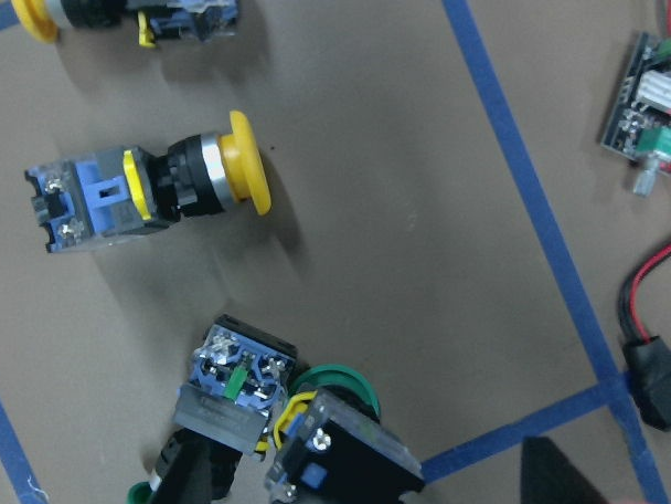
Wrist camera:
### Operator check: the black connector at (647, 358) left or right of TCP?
Right.

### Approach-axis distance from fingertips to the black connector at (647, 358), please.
0.052 metres.

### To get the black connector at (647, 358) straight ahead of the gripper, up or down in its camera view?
Up.

